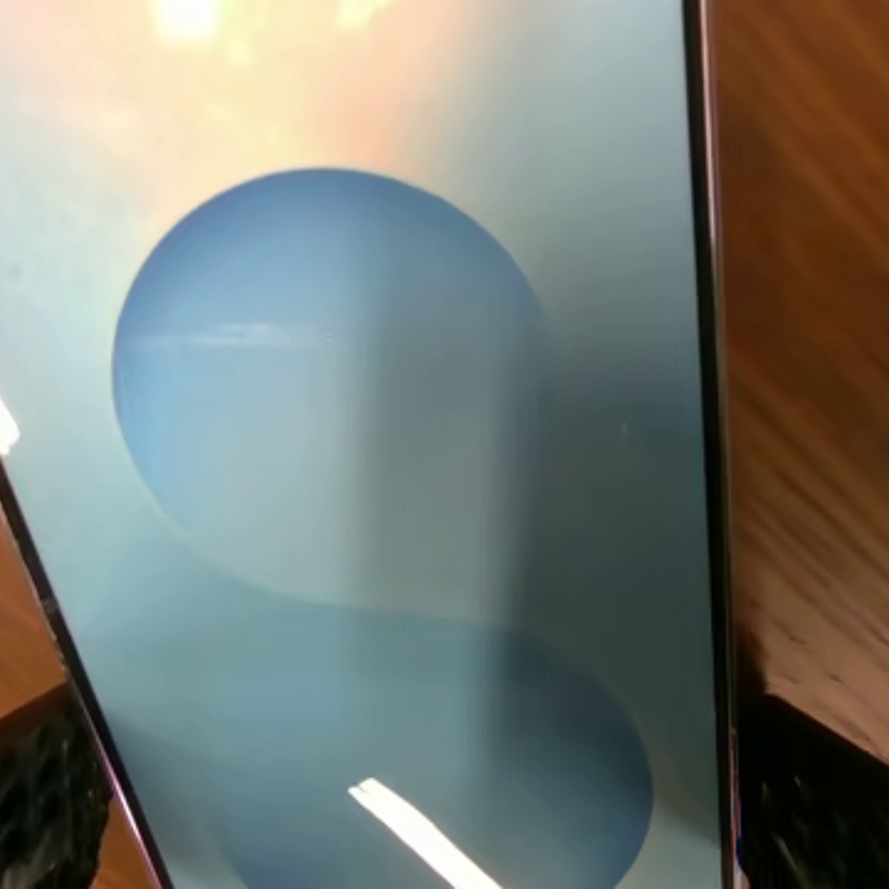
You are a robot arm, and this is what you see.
**Question:** how should the end effector move to reach the phone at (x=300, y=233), relative to itself
In millimeters, please.
**Answer:** 12 millimetres left, 57 millimetres up, 4 millimetres forward

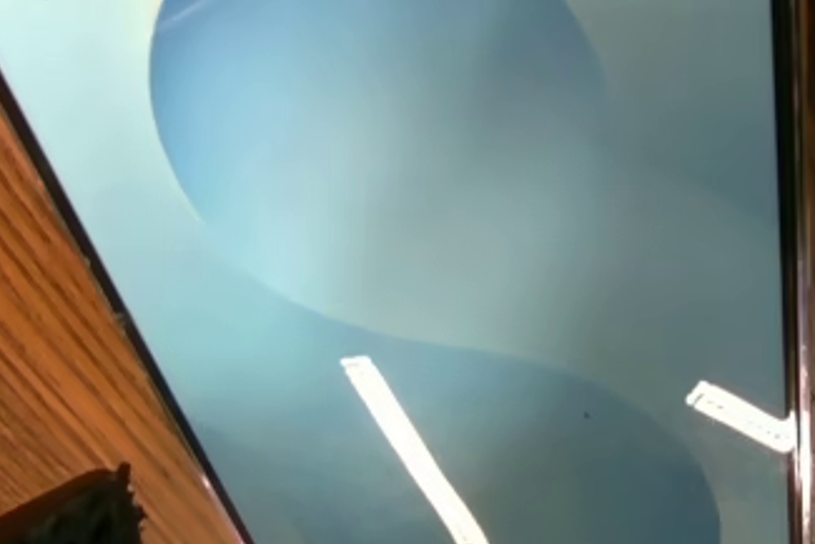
**Question:** how should the end effector move to reach the phone, relative to itself
In millimeters, please.
**Answer:** 12 millimetres left, 58 millimetres up, 3 millimetres forward

